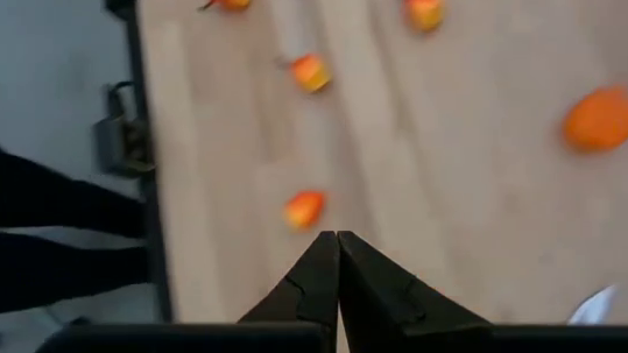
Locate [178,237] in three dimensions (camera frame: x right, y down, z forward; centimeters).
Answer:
(-12.3, 5.5, 33.5)

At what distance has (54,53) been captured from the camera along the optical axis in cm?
150.9

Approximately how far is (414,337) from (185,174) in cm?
32.2

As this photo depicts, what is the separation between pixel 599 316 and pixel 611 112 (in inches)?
5.41

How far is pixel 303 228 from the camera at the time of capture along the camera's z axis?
0.294 m

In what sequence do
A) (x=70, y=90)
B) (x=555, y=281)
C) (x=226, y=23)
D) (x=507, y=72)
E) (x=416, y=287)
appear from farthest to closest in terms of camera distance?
(x=70, y=90), (x=226, y=23), (x=507, y=72), (x=555, y=281), (x=416, y=287)

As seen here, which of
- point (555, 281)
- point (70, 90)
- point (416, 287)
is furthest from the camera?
point (70, 90)

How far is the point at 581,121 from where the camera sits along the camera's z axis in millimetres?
262

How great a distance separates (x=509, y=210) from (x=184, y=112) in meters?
0.292

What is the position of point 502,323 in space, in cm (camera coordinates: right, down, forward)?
(13.4, 10.5, 27.1)

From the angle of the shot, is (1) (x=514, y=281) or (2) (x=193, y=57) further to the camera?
(2) (x=193, y=57)

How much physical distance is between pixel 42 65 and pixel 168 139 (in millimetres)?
1586

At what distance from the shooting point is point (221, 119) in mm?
346

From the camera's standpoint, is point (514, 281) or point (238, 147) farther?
point (238, 147)

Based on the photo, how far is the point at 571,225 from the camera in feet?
0.894

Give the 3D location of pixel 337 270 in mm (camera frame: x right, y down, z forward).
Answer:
(5, 20, 78)

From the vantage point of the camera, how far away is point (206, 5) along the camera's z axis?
0.370 meters

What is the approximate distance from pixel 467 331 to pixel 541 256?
11.02 inches

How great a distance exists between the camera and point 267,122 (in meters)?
0.336

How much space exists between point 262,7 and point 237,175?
164mm

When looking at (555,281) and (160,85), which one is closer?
(555,281)

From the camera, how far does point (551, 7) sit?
11.87 inches

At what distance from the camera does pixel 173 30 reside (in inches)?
14.80
